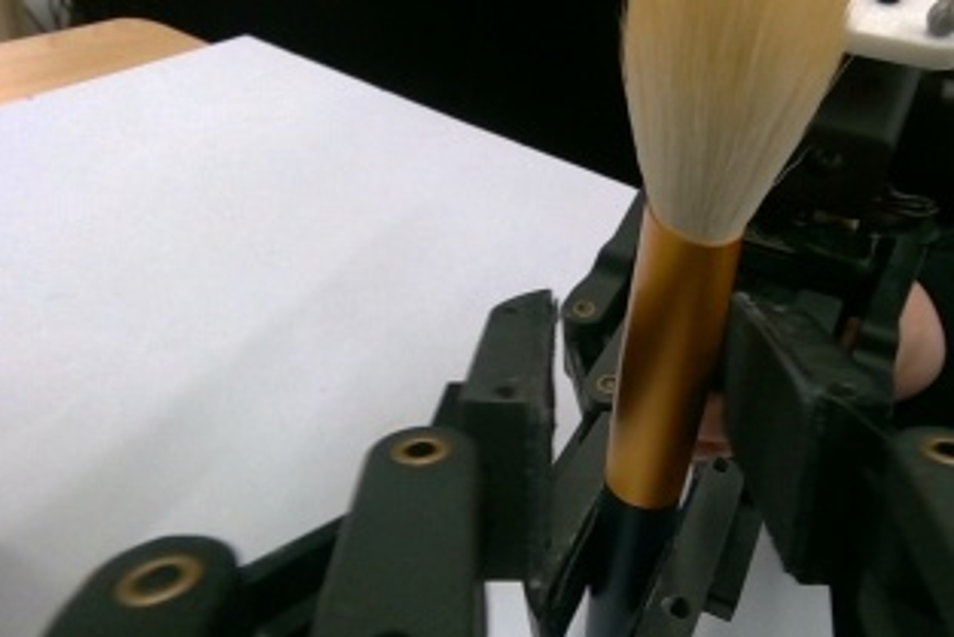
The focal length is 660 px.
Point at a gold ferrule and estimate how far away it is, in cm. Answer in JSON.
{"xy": [681, 288], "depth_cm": 8.9}
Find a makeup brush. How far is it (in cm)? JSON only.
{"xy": [729, 96], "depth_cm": 7.5}
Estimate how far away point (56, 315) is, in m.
0.274
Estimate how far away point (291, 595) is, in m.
0.068
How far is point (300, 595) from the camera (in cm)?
6.9
